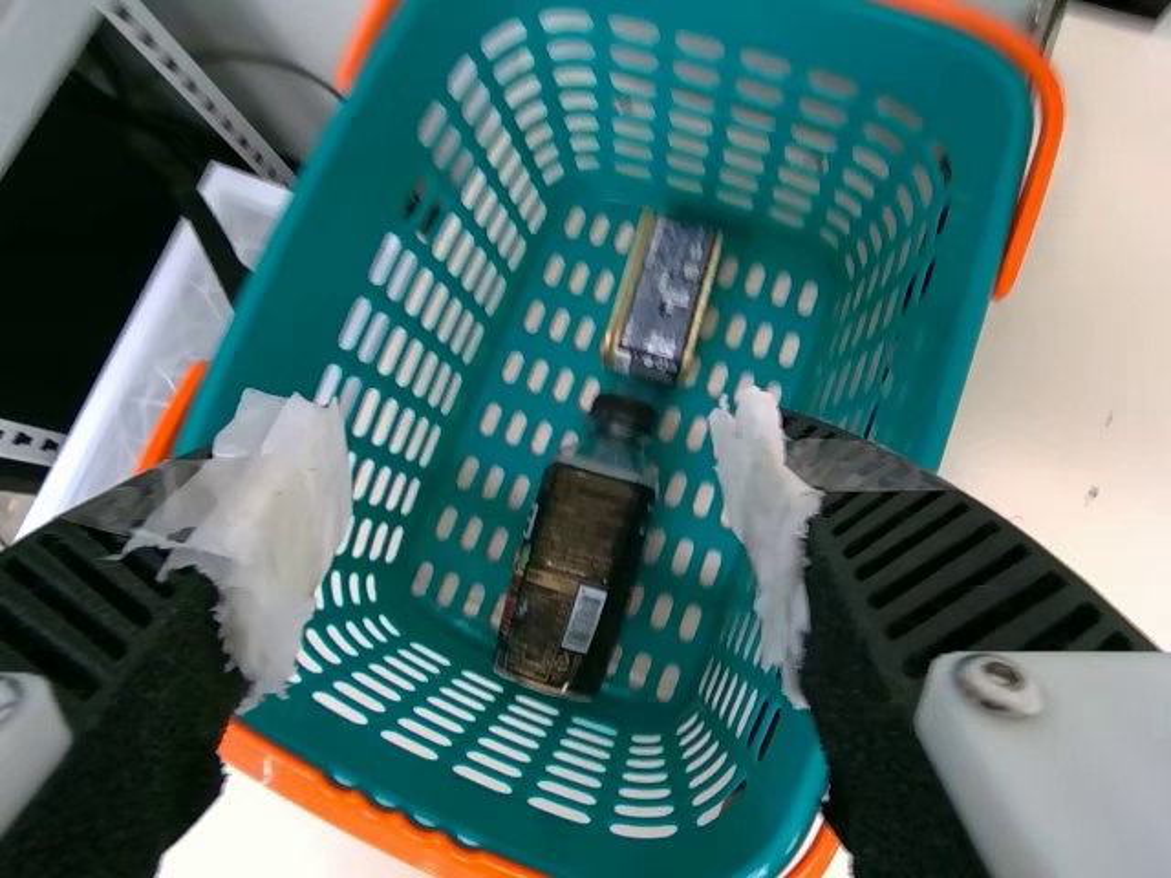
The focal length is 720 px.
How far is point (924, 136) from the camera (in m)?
0.30
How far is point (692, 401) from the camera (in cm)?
44.7
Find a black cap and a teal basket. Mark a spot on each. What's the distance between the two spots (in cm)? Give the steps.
Black cap: at (612, 406), depth ≈ 41.0 cm
Teal basket: at (432, 288), depth ≈ 38.2 cm
Gap across the image ≈ 11.5 cm
Depth gap = 41.0 - 38.2 = 2.8 cm
Distance = √(gap across the image² + depth gap²) = √(11.5² + 2.8²) = 11.8 cm
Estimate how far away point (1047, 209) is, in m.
0.32
